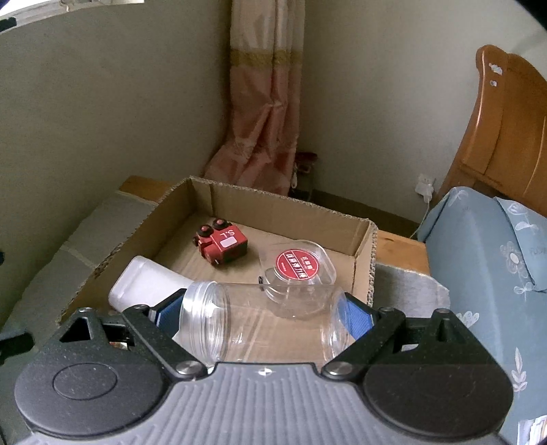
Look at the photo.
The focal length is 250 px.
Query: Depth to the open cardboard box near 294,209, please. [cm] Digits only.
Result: 30.7
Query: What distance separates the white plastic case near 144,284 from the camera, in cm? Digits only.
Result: 21.9
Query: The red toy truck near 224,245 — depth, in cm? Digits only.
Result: 28.5
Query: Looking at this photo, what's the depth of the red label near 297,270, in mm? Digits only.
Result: 250
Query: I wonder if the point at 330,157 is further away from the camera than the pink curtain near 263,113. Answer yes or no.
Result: Yes.
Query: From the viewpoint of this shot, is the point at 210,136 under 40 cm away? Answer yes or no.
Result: No.
